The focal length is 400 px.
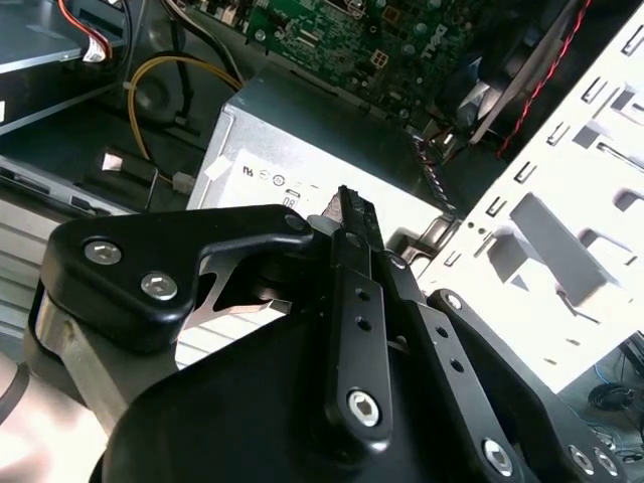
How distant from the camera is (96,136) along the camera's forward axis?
28.6 cm

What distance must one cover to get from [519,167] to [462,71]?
9.4 centimetres

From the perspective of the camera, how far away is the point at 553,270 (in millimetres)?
312

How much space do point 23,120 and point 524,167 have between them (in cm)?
28.3

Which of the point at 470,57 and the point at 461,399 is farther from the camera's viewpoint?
the point at 470,57

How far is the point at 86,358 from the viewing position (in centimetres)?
7.2

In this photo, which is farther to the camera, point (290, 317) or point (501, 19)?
point (501, 19)

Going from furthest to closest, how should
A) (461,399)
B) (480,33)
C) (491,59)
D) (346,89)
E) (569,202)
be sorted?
(569,202)
(346,89)
(480,33)
(491,59)
(461,399)

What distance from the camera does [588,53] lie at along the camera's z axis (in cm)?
17.0

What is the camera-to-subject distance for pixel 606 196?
0.38 meters

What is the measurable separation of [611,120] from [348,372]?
1.262 ft

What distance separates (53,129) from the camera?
10.55 inches

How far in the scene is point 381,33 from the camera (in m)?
0.30

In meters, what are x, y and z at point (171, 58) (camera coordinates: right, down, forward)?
(-0.109, -0.131, 0.288)

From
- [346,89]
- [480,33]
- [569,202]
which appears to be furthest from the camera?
[569,202]

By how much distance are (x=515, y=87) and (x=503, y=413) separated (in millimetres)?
153

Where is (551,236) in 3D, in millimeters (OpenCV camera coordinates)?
(194, -1, 333)

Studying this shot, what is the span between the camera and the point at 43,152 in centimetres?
24.1

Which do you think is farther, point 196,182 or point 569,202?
point 569,202

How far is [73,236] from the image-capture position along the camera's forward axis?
0.08 m

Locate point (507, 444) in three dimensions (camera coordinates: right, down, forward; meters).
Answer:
(0.033, 0.036, 0.069)

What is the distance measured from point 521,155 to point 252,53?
0.23m

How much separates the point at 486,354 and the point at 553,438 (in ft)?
0.08
